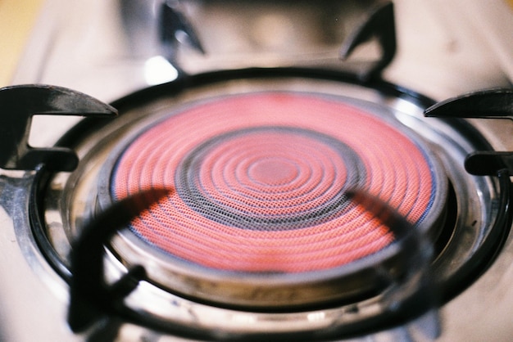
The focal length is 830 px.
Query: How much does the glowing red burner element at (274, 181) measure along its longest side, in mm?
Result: Looks like 140 millimeters.
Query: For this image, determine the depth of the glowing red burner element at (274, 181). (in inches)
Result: Looks like 14.1 inches.
